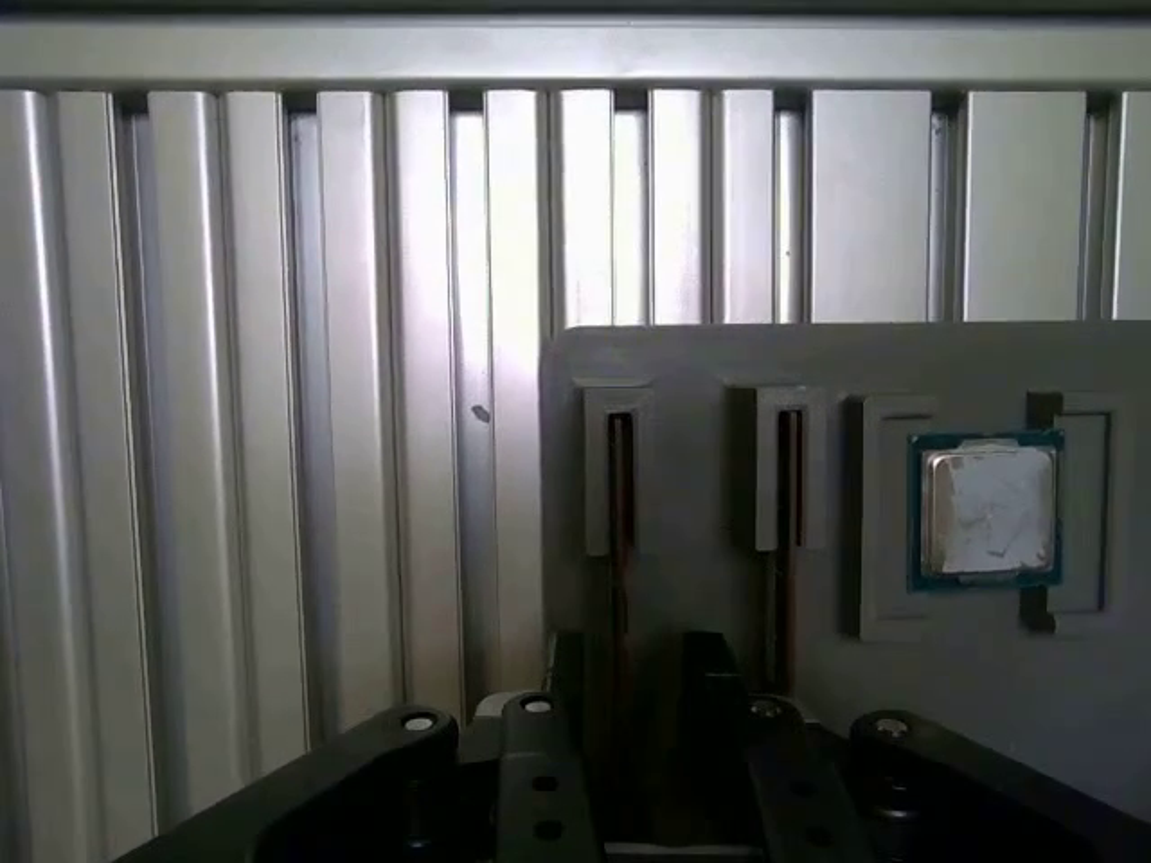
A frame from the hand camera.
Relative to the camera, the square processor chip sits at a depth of 163 mm.
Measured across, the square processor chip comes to 35 mm.
